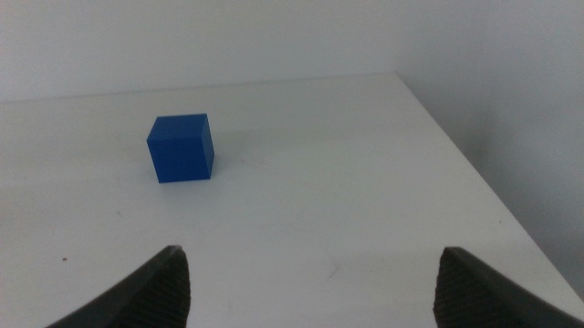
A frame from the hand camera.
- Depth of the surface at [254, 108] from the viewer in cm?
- I'd say 55.6 cm.
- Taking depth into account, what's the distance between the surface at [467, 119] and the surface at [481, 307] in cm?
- My estimate is 66.0 cm.
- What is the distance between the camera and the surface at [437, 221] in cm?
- About 34.5 cm.
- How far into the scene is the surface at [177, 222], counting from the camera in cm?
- Roughly 36.3 cm.
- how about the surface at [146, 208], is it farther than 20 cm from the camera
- Yes.
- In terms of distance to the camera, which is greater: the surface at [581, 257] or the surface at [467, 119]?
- That would be the surface at [467, 119].
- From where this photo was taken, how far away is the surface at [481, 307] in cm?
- The camera is 9.3 cm from the surface at [481, 307].
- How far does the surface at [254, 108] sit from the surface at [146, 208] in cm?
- I'd say 22.6 cm.
